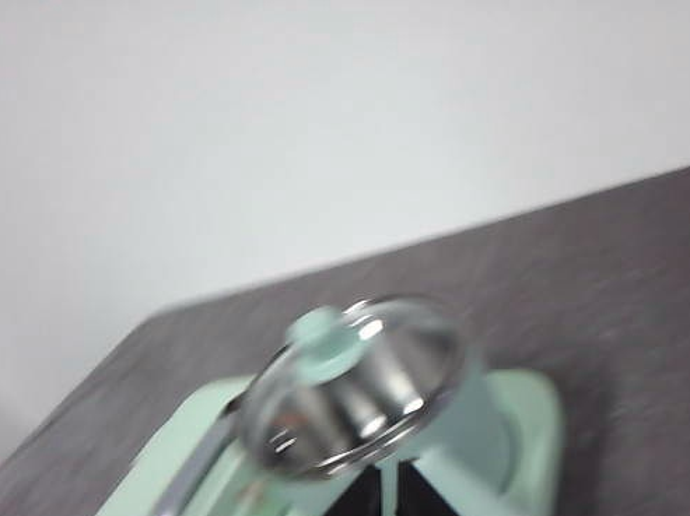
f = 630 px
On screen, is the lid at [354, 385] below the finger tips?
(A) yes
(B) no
B
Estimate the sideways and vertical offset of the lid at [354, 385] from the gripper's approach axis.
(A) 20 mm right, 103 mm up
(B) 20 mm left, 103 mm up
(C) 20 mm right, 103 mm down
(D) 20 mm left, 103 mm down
D
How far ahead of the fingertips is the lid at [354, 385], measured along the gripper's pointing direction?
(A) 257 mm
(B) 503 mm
A
